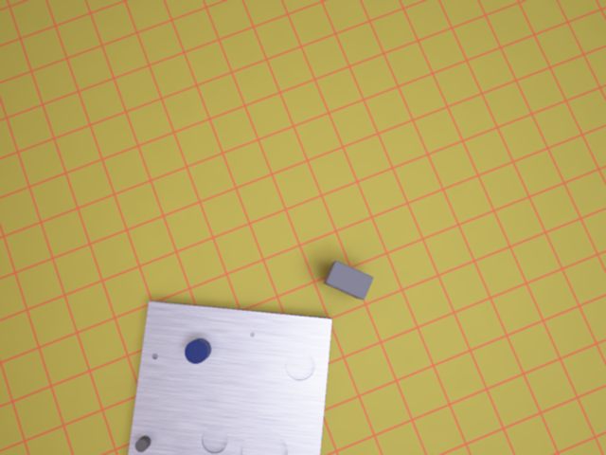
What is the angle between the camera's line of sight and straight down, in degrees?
7
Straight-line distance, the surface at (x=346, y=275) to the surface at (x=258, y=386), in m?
0.13
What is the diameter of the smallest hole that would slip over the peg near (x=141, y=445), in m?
0.01
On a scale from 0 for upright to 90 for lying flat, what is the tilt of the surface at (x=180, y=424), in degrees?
90
